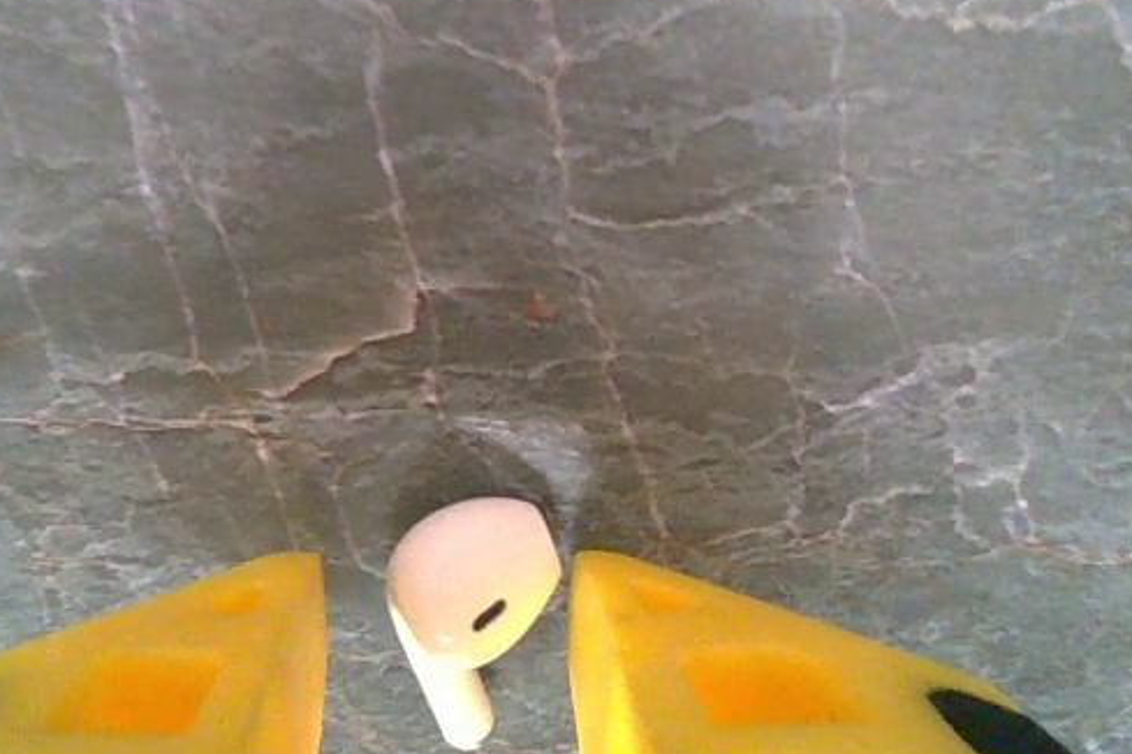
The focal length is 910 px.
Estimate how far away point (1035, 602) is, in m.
0.09
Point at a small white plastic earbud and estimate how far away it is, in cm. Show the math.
Location: (473, 572)
Edges: (387, 577), (520, 638)
Span in pixels = sqrt((520 - 387)**2 + (638 - 577)**2) = 146 px
Physical span ~ 1.4 cm
Depth = focal length * physical span / span in pixels = 910 * 1.4 / 146 = 8.7 cm
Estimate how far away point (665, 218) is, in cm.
7.6
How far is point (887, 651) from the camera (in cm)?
6.9
